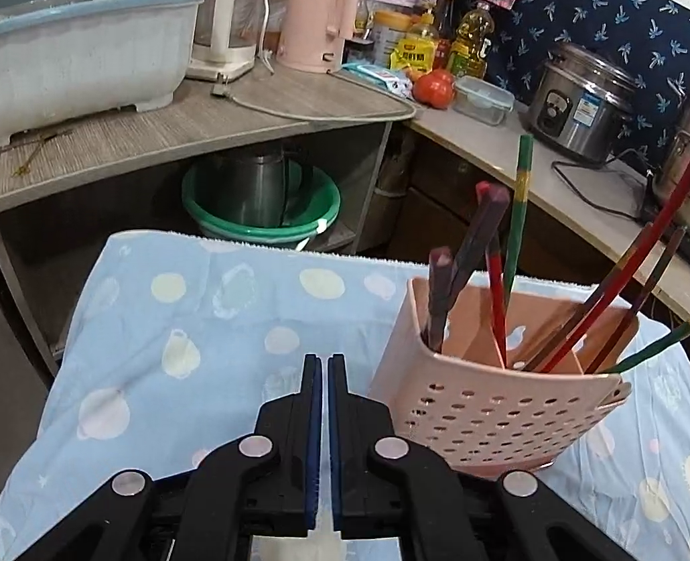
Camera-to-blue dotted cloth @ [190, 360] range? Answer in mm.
319
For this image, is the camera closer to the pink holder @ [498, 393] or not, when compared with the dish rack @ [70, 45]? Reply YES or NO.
YES
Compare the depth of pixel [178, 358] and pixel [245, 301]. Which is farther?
pixel [245, 301]
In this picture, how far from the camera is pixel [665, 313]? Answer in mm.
571
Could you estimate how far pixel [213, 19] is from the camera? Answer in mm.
599
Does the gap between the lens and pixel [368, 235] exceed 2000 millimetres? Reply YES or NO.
NO
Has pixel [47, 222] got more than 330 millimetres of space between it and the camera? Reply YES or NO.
YES
